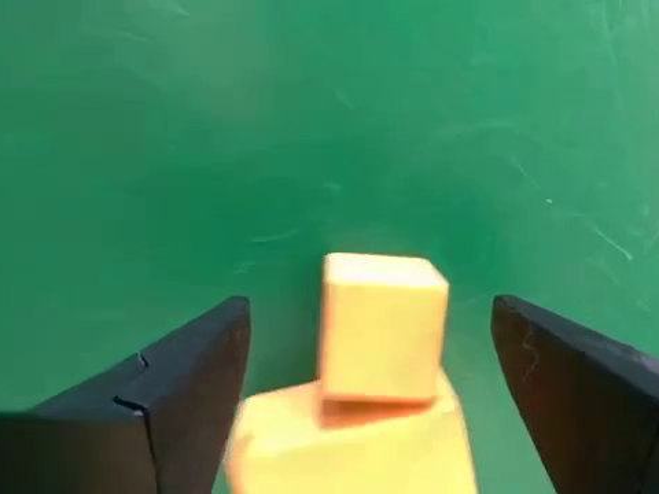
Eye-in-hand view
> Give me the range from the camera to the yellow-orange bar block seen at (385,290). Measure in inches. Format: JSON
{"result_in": 4.4}
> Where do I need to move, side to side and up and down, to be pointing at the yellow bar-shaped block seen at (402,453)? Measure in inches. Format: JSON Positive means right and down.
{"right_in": 0.2, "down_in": 1.5}
